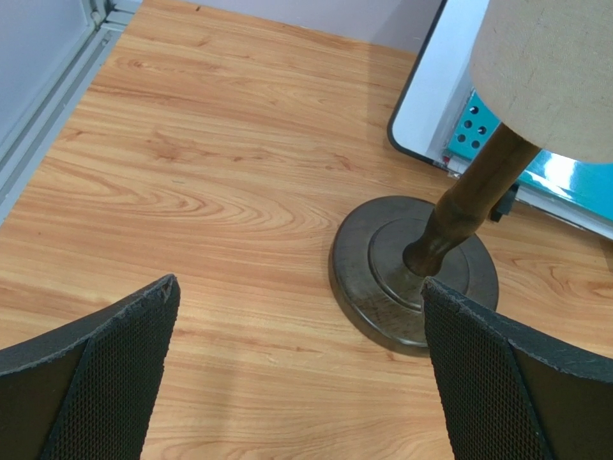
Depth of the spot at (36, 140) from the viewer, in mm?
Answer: Depth: 433mm.
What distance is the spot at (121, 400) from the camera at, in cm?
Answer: Maybe 10.2cm.
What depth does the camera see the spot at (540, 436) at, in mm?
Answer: 76mm, roughly.
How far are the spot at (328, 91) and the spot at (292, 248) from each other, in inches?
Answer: They're about 9.3in apart.
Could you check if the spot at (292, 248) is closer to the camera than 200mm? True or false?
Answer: False
